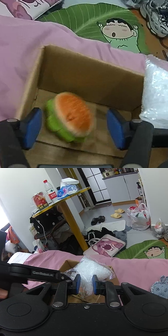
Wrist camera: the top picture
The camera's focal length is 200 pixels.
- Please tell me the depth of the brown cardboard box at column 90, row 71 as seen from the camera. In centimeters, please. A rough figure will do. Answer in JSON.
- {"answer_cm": 21}
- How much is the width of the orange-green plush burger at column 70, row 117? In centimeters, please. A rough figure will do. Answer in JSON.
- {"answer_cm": 6}
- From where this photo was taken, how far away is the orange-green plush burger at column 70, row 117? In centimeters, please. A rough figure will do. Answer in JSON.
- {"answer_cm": 21}
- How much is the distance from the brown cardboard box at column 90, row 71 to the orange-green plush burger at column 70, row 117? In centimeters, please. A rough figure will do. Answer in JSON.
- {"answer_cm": 5}
